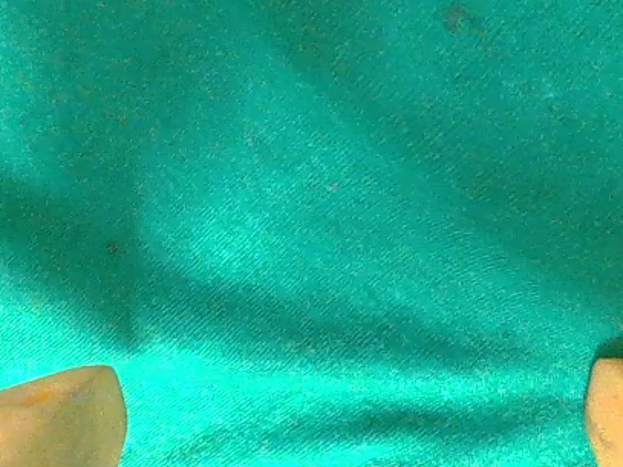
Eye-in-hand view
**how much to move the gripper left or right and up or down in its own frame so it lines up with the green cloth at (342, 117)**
Move the gripper 0.1 in to the left and 1.7 in up.

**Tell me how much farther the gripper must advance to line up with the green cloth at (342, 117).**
That'd be 0.4 in.

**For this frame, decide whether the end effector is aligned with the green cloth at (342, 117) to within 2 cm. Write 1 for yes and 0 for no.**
0

